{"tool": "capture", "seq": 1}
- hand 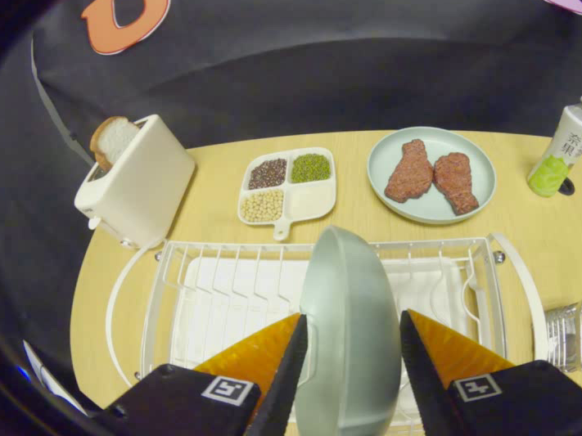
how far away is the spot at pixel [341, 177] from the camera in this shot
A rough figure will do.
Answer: Looks like 436 mm.
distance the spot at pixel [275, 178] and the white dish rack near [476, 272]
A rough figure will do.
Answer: Approximately 366 mm.
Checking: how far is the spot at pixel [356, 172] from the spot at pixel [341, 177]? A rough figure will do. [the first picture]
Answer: roughly 27 mm
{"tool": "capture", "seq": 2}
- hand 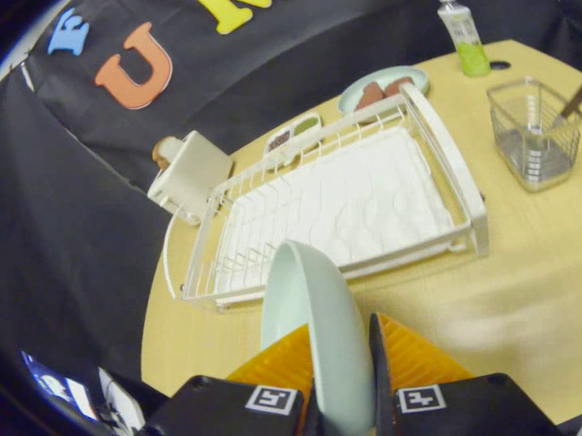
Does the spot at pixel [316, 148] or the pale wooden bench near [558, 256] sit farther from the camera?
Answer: The spot at pixel [316, 148] sits farther back.
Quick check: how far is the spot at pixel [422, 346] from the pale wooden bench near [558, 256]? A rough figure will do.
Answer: Approximately 204 mm.
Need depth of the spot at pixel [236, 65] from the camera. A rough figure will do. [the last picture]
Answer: It's roughly 641 mm from the lens.
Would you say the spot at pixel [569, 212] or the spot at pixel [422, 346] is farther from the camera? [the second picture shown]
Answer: It would be the spot at pixel [569, 212].
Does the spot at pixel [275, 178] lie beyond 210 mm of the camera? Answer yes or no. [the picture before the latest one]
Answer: yes
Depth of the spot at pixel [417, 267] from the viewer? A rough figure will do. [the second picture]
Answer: About 256 mm from the camera.
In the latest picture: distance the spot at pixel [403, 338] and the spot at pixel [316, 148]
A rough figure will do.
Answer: 464 mm
